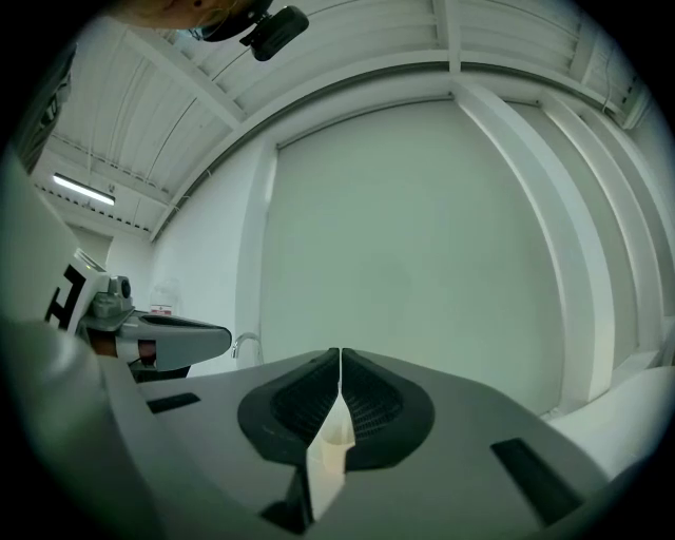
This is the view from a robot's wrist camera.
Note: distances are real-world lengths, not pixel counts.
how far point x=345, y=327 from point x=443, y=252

About 20.3 in.

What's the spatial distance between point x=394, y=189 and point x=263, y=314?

About 37.9 in.

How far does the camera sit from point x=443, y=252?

About 23.0 in.

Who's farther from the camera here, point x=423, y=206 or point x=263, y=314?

Point x=263, y=314.

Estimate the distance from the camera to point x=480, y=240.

About 21.1 in.

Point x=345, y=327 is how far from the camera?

About 25.7 in.

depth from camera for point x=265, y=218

About 38.8 in.

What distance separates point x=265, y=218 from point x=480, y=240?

About 47.2 in.

